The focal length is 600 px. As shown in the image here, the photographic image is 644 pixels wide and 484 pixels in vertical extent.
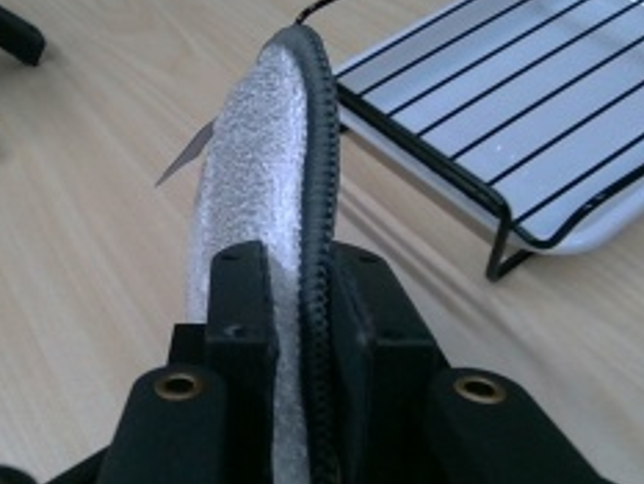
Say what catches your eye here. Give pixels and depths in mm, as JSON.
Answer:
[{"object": "insole", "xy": [266, 175], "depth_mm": 124}]

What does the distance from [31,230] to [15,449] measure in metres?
0.11

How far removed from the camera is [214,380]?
70 mm

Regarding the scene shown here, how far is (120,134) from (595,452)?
0.823 feet

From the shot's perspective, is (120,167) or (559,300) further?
(120,167)

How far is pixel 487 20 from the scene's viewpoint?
0.33 m

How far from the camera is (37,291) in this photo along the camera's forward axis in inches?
9.76

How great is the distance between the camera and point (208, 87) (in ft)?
1.07

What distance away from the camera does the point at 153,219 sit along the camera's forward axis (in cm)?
26.9

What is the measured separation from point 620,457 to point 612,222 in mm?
77

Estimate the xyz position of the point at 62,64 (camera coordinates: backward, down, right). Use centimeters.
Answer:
(-35.2, -10.9, -16.0)

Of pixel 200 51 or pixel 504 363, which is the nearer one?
pixel 504 363

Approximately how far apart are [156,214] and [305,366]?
0.20 meters

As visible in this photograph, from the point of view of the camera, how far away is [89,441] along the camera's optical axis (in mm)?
206

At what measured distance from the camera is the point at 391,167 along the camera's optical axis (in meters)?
0.28

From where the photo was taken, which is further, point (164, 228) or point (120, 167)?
point (120, 167)

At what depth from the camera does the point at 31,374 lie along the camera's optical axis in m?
0.22

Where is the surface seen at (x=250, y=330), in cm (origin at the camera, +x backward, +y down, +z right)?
(-7.6, 1.1, -0.9)
